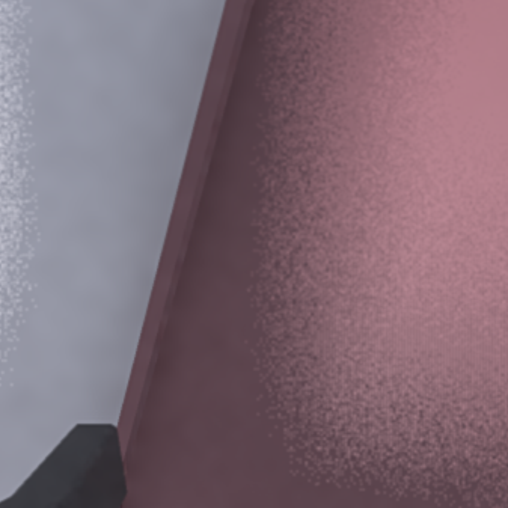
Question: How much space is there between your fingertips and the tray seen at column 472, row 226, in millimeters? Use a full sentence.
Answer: The distance from the fingertips to the tray seen at column 472, row 226 is 69 millimeters.

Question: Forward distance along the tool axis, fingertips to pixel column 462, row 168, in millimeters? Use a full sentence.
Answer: The remaining forward travel before the fingers are even with pixel column 462, row 168 is 55 millimeters.

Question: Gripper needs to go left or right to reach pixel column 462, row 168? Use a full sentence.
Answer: With the gripper as reference, pixel column 462, row 168 sits to the right.

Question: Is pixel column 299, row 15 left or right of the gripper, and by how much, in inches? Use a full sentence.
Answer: I need to move sideways to line up with pixel column 299, row 15, and the move is 0.5 inches left.

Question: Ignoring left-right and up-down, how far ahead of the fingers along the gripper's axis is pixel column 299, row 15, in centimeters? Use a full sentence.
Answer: The gripper's remaining advance to be level with pixel column 299, row 15 is 5.5 centimeters.

